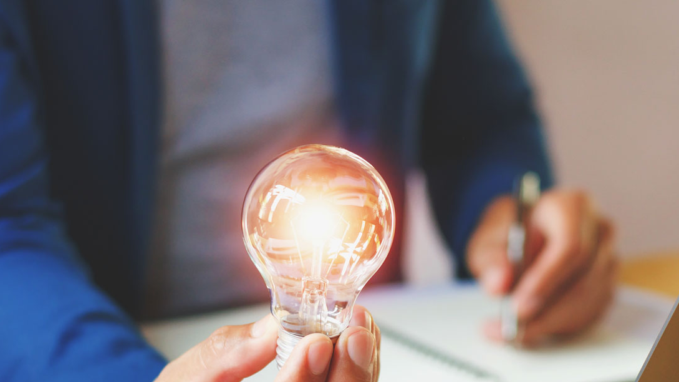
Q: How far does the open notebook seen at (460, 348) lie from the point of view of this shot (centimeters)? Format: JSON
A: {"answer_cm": 84.8}
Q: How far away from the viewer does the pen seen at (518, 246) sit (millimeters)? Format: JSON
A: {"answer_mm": 910}
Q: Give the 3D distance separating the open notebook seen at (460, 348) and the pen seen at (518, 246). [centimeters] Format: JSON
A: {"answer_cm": 10.8}
